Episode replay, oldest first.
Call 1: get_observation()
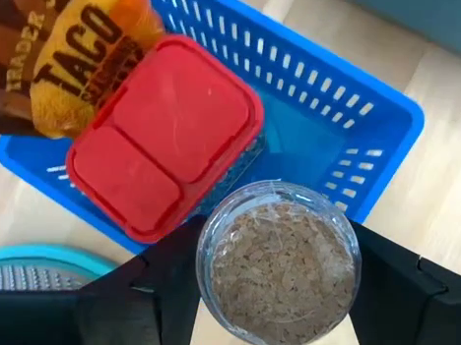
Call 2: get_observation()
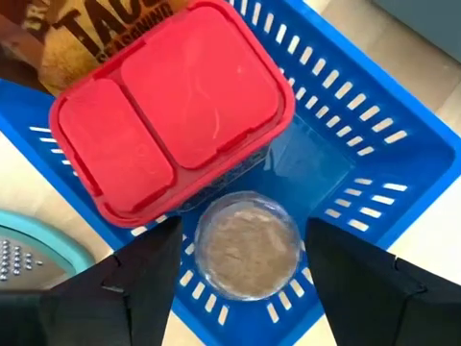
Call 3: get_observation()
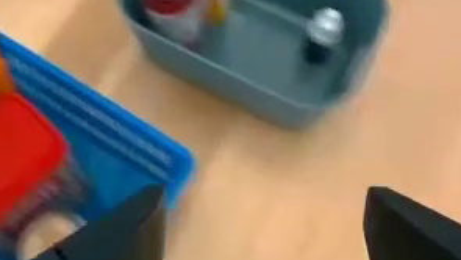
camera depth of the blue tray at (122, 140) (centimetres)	30
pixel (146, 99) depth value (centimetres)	34
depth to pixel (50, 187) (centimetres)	26
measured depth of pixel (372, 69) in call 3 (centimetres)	36
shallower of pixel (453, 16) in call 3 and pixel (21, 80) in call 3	pixel (21, 80) in call 3
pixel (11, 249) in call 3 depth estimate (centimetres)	26
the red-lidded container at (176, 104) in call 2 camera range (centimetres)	9
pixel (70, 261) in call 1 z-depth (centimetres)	19
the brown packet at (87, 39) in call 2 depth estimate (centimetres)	9
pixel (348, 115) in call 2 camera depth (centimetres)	14
